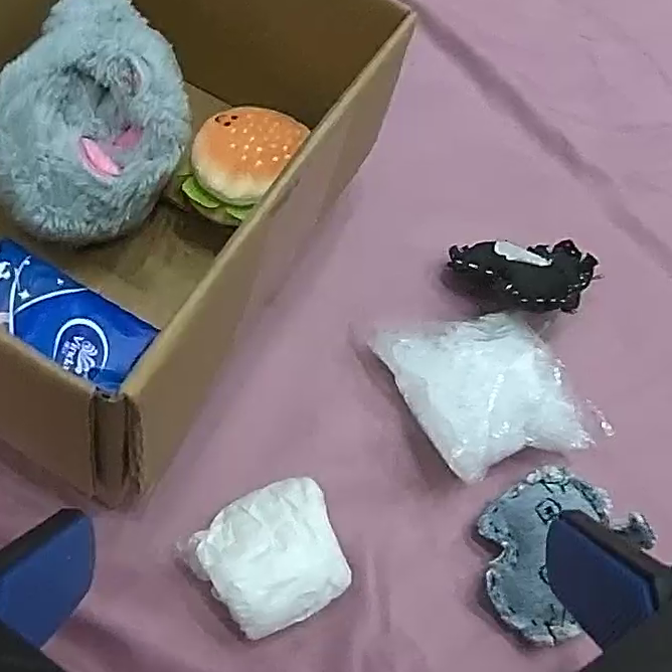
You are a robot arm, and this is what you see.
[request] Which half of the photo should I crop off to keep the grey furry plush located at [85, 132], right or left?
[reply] Right.
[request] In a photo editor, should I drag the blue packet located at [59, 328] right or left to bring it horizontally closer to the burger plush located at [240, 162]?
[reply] Right.
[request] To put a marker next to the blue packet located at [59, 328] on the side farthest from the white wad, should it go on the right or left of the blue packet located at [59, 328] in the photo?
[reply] Left.
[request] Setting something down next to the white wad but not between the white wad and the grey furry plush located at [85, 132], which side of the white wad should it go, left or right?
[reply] Right.
